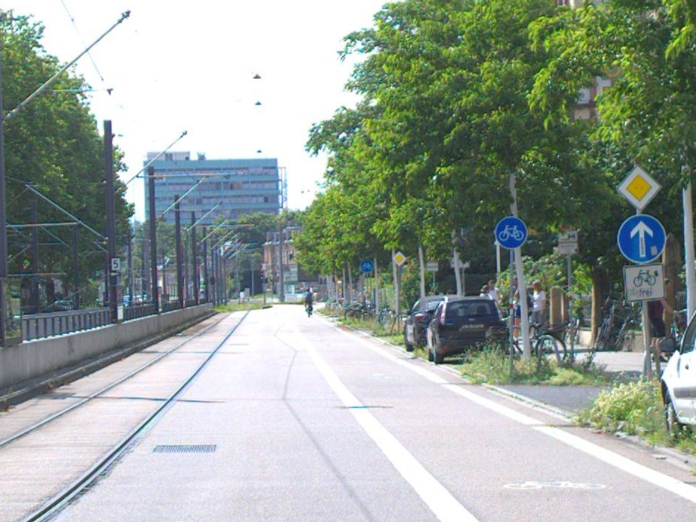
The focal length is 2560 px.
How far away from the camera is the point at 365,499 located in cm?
1941

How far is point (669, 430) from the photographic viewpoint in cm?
2760

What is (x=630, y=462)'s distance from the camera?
78.0 feet

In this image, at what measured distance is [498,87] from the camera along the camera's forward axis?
48099 millimetres

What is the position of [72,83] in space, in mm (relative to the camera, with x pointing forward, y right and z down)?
(45899, -4932, -3170)

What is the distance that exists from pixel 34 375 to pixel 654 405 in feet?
59.5

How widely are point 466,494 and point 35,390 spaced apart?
71.7ft

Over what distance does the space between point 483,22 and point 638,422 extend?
68.2ft

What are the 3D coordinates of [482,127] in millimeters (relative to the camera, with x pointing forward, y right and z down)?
(47637, 2493, -2449)

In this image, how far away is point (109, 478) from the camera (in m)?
22.0

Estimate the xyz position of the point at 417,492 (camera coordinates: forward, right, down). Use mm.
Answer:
(20141, 545, 1807)

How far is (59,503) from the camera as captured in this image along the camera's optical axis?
19113 millimetres

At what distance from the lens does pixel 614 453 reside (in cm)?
2504

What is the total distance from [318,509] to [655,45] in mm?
12912

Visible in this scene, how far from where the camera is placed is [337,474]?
2291 centimetres

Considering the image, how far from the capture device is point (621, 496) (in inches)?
782

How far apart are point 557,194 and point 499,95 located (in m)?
2.45
